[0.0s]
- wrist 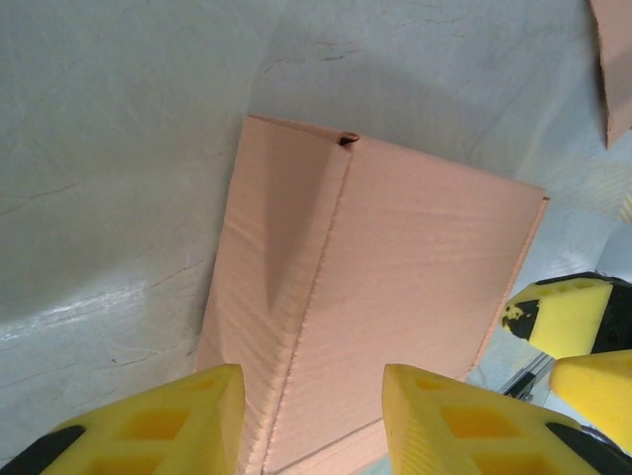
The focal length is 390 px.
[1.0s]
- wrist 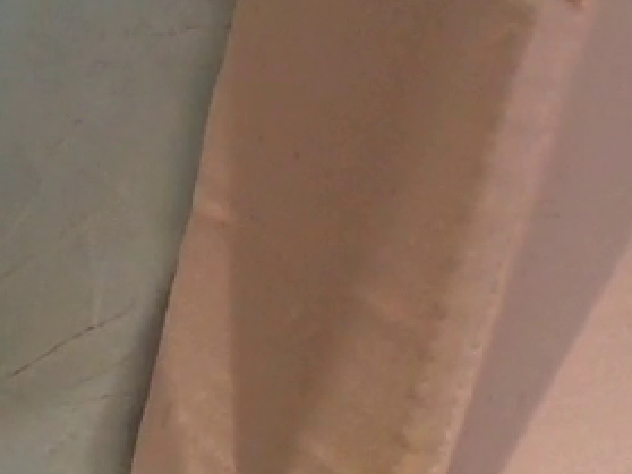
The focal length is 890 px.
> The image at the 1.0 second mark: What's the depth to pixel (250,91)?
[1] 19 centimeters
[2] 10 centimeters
2
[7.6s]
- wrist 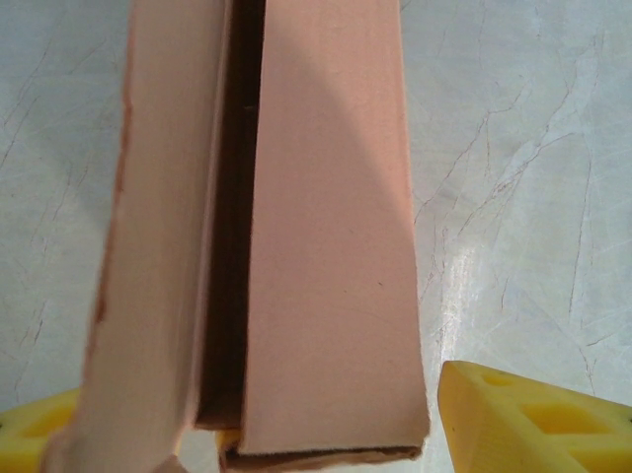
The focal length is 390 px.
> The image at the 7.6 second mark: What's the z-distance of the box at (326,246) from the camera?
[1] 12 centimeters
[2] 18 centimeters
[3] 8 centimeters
3
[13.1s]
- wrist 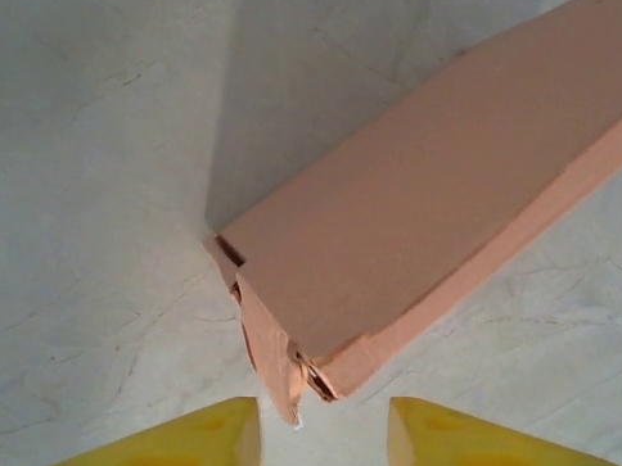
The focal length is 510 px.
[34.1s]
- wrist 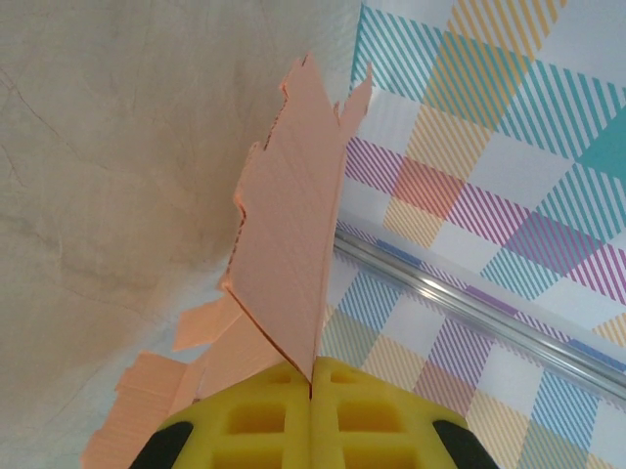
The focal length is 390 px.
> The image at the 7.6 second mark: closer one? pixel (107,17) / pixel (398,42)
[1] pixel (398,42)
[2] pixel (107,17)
1
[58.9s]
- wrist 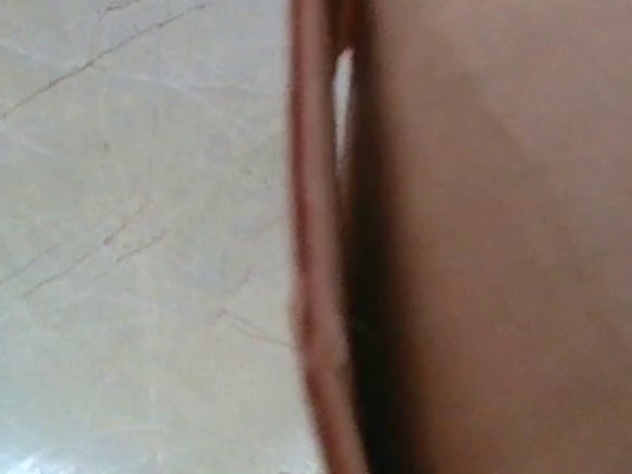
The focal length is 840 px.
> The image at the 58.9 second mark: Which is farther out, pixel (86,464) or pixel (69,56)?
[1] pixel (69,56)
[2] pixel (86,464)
2
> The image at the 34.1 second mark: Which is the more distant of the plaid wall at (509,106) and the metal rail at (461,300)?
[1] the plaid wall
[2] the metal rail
2
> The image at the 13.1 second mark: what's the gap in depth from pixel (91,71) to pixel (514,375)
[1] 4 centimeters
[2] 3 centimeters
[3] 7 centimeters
3
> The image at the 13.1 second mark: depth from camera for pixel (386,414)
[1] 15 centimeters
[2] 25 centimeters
2
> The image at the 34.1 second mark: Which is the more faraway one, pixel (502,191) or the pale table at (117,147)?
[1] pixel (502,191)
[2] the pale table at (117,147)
1
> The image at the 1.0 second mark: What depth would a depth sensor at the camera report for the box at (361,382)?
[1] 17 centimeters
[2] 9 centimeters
2
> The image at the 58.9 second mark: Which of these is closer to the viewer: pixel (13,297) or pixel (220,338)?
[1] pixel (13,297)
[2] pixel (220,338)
1
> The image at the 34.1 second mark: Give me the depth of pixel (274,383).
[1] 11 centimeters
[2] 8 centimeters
2
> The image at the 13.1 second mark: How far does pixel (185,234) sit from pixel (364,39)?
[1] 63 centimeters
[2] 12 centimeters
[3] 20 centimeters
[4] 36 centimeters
2
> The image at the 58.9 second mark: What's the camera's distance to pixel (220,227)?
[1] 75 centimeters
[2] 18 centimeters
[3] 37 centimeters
2
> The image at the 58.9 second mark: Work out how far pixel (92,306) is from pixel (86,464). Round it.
3 centimeters
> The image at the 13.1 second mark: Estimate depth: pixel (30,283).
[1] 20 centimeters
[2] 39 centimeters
1
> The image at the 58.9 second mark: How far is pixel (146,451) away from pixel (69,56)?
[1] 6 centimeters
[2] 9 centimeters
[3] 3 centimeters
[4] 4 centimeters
2
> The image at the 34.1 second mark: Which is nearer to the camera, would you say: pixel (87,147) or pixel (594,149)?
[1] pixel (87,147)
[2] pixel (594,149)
1
